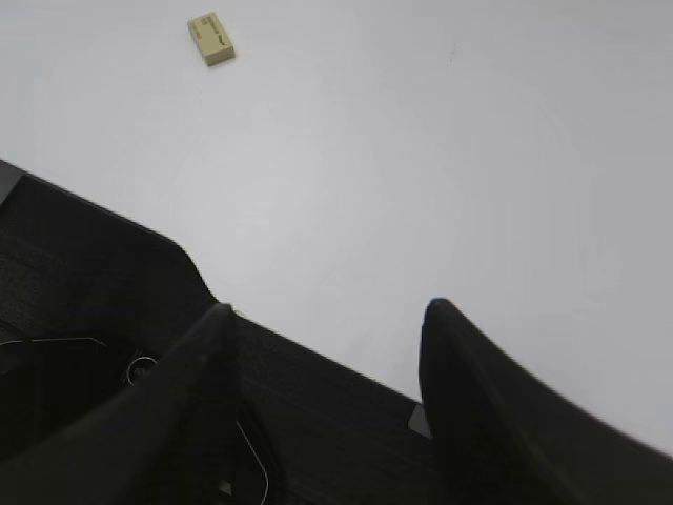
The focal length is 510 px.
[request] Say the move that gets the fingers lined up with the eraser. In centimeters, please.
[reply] left by 7.6 cm, up by 4.5 cm
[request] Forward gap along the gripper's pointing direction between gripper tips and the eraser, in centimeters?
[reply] 27.7 cm
